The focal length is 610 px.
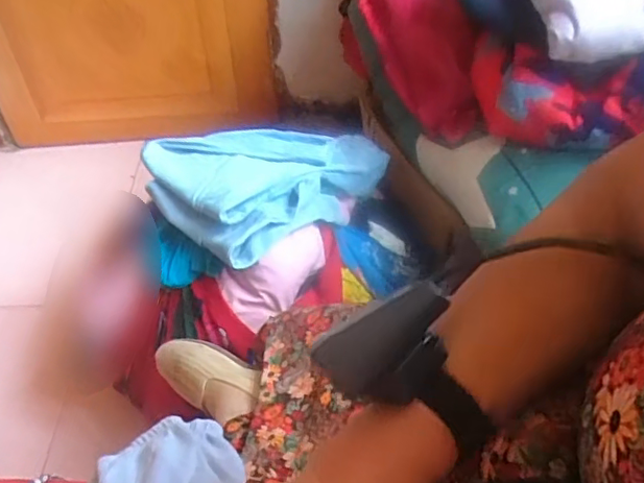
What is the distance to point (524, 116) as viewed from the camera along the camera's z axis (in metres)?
0.779

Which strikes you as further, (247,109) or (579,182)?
(247,109)

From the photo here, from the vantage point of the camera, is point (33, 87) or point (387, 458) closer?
point (387, 458)

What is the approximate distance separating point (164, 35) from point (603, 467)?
4.966 ft

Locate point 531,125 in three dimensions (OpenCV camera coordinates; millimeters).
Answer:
(258, -143, 777)

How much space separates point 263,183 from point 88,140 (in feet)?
3.417

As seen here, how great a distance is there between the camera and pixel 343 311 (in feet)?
2.054

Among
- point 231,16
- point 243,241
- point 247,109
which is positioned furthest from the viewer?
point 247,109

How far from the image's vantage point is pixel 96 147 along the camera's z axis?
1.650m

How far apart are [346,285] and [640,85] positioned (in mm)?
453

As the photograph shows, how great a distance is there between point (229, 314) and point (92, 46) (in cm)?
105.5

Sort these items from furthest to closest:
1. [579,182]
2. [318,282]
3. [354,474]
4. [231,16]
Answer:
[231,16], [318,282], [579,182], [354,474]

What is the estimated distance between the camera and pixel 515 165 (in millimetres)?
821

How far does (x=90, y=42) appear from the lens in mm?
1530

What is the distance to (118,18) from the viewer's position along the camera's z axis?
149.7 centimetres

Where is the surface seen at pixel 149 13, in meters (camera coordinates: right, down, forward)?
(-0.430, -0.570, 1.493)

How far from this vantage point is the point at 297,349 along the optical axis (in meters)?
0.635

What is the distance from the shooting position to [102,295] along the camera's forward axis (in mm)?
902

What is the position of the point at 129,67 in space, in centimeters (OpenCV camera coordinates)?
(-50.8, -46.1, 157.9)

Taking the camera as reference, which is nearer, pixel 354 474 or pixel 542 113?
pixel 354 474

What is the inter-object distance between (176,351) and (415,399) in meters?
0.456

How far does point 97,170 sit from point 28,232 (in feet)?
0.790

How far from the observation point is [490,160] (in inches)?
33.20
